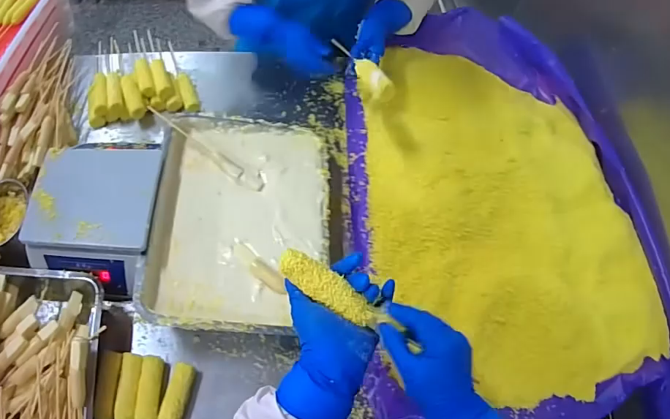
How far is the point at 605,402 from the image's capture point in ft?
2.045

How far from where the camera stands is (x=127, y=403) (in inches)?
22.87

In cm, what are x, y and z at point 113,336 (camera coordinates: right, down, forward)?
(-37.1, 21.2, 66.7)

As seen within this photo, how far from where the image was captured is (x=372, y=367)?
2.115 feet

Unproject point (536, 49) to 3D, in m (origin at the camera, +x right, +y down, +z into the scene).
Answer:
(0.527, -0.420, 1.044)

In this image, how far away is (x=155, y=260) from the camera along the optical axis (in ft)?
2.131

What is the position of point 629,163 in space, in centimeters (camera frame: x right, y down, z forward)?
(63.3, -9.8, 81.6)

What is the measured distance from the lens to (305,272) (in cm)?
46.4

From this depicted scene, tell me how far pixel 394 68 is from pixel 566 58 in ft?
1.972

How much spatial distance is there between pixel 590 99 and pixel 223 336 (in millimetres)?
973

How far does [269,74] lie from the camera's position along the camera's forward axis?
1010mm

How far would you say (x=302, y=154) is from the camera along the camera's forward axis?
0.803 metres

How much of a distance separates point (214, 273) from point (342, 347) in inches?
12.08

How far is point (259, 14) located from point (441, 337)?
2.128 ft

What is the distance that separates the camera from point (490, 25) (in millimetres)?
1056

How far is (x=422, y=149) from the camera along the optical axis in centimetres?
82.1

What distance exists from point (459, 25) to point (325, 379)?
94.1cm

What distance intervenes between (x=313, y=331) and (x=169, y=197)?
0.396 meters
